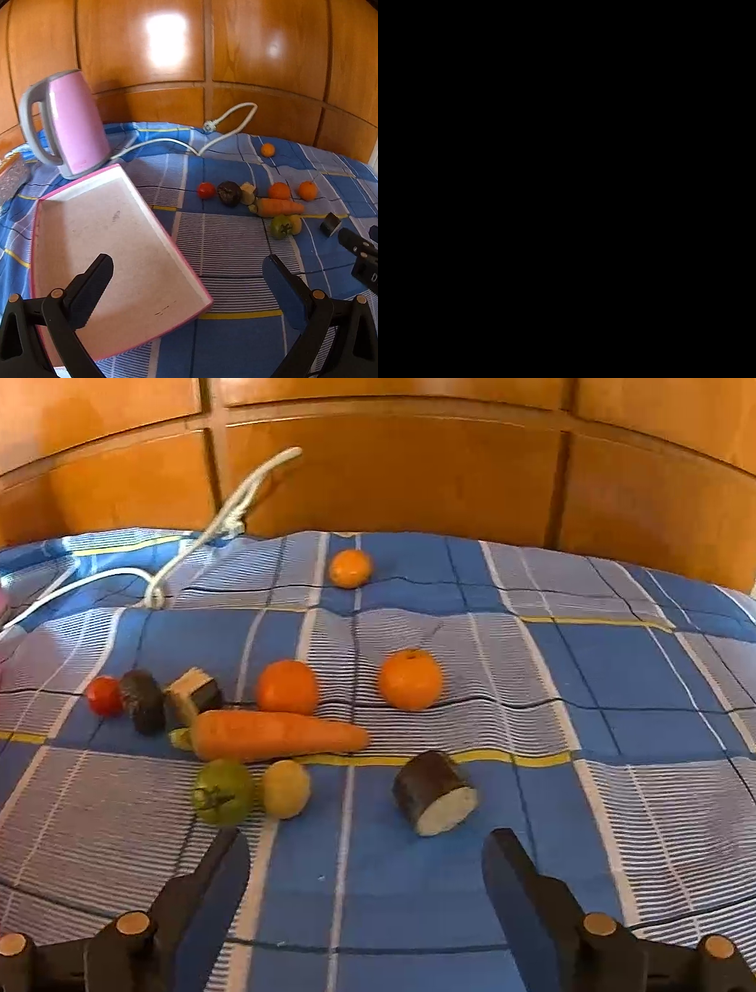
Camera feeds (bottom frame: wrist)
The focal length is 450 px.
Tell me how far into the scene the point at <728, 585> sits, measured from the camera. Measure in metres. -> 0.50m
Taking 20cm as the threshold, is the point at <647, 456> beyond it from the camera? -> yes
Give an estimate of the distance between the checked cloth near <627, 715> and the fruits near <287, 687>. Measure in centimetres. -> 22cm
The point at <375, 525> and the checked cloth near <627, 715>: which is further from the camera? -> the point at <375, 525>
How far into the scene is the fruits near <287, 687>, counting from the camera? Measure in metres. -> 0.25m
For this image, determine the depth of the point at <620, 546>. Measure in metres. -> 0.48m
